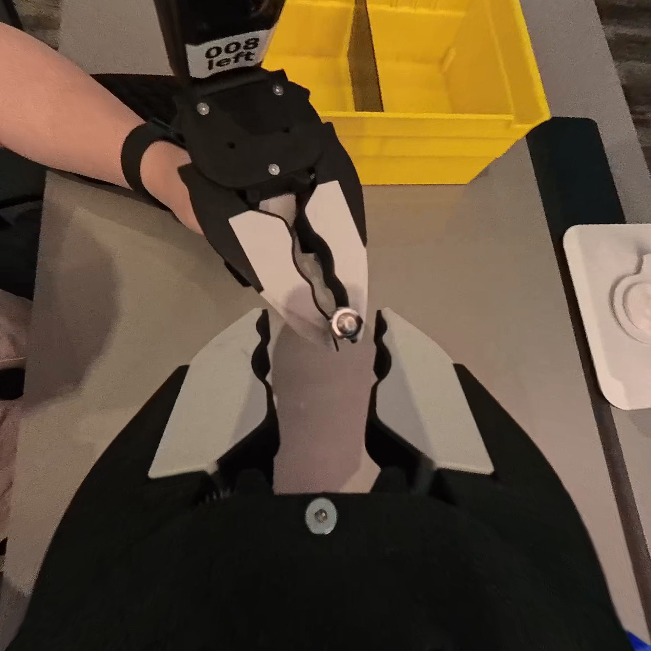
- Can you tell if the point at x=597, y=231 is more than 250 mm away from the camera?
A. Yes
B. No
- A
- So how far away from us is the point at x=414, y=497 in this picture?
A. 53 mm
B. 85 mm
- A
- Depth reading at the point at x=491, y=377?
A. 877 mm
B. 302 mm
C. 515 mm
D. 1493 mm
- B
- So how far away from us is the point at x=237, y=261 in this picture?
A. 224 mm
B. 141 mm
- B
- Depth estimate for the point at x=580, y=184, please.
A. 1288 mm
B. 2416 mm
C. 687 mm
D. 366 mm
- D
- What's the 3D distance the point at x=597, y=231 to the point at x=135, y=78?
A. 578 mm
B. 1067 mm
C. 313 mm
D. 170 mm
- A
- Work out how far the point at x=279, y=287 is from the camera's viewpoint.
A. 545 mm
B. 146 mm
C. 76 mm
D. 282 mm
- B
